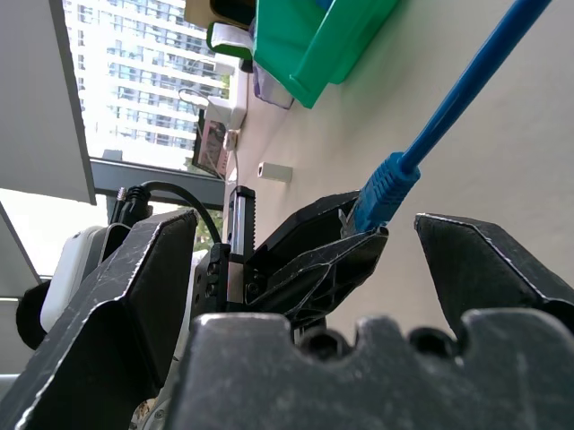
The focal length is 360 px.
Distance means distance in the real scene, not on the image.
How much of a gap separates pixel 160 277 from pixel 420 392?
5.1 cm

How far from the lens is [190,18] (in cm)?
46.8

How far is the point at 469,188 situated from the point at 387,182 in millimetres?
89

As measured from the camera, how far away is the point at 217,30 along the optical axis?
1.509ft

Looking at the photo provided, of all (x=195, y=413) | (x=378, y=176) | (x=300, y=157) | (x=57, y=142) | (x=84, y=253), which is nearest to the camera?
(x=195, y=413)

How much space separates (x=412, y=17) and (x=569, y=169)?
0.514 ft

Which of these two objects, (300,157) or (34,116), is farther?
(34,116)

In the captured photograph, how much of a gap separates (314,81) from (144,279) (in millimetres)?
260

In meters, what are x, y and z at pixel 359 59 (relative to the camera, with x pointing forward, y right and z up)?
(0.293, 0.064, 0.129)

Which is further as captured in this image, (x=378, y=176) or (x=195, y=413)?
(x=378, y=176)

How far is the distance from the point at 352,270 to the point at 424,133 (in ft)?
0.159

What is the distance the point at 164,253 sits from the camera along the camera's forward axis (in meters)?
0.075

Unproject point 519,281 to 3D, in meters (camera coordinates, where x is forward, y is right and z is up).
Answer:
(0.064, 0.043, -0.012)

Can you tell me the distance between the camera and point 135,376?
6.6 cm

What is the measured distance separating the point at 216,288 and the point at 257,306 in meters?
0.026

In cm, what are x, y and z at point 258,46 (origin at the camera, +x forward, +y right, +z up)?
(30.9, -2.0, 14.8)

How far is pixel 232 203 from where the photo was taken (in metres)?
0.201

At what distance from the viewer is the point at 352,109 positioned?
0.956ft

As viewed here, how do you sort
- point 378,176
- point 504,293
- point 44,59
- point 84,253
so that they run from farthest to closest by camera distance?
point 44,59, point 84,253, point 378,176, point 504,293

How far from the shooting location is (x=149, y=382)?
0.067 metres

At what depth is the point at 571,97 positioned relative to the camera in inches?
5.01

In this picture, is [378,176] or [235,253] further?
[235,253]

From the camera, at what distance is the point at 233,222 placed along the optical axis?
0.627 ft
